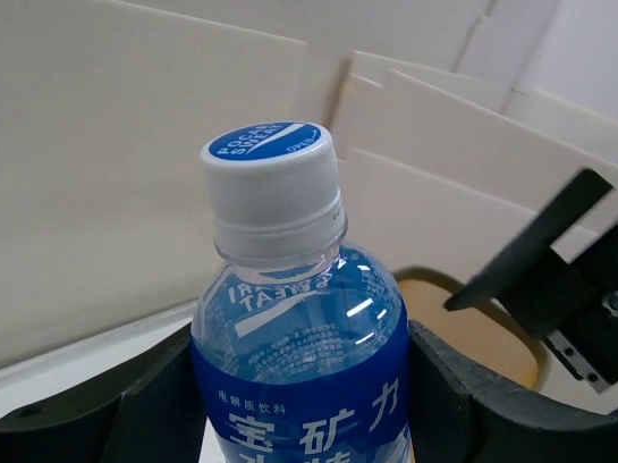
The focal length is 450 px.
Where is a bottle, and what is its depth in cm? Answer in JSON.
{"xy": [302, 331], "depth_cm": 10.0}
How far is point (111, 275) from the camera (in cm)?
76.8
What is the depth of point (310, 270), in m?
0.106
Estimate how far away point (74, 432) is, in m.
0.067
